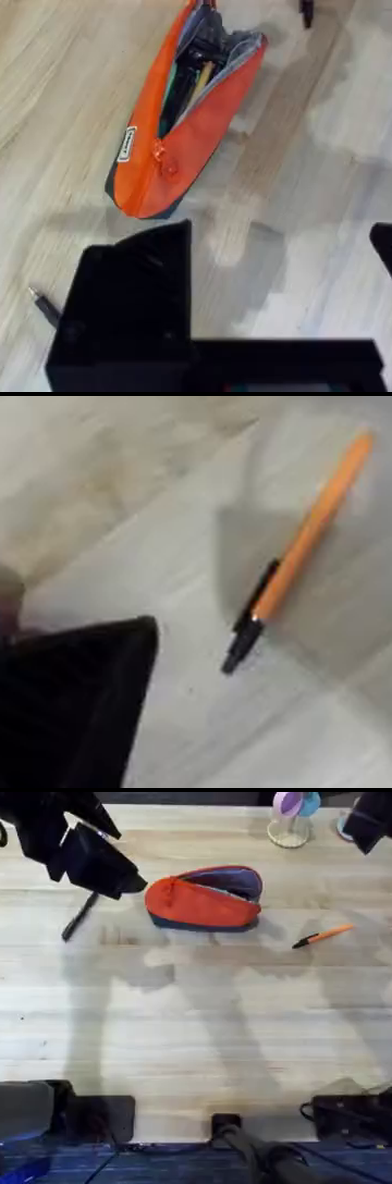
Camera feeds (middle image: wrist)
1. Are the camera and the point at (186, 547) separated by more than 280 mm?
Yes.
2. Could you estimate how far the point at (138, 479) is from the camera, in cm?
43 cm.
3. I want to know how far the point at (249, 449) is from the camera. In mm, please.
420 mm.
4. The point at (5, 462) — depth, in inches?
17 in.
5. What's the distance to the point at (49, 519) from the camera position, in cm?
44 cm.
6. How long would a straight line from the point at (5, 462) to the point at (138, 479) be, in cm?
7 cm.
